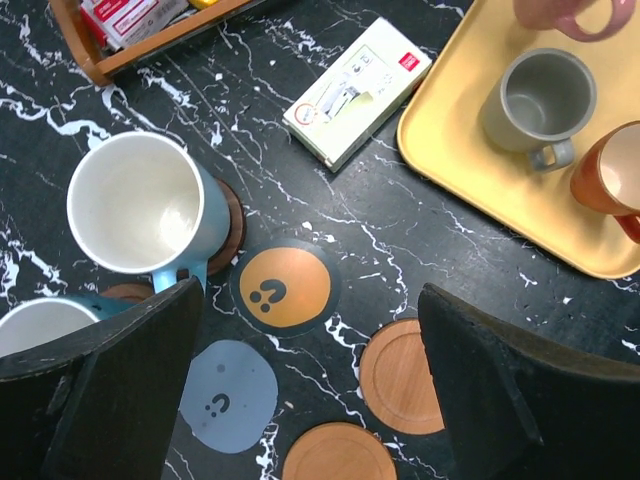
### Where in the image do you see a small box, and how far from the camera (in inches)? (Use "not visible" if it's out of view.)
[355, 90], 11.7 in

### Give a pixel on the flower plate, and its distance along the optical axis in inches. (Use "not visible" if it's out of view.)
not visible

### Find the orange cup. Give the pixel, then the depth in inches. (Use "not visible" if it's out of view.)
[612, 170], 10.4 in

